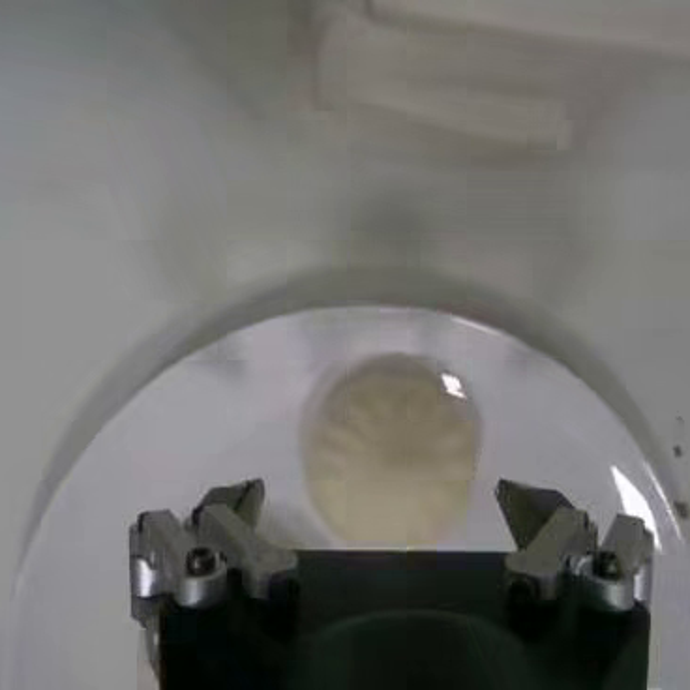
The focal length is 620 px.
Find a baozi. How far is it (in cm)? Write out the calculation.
Position in the image: (394, 450)
Endpoints: (302, 450), (479, 450)
Size in pixels = 479 − 302 = 177 px
Real size ≈ 8.3 cm
Depth = focal length × real size ÷ size in pixels = 620 × 8.3 ÷ 177 = 29.1 cm
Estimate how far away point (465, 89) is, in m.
0.312
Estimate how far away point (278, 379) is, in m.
0.273
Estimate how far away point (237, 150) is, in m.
0.298
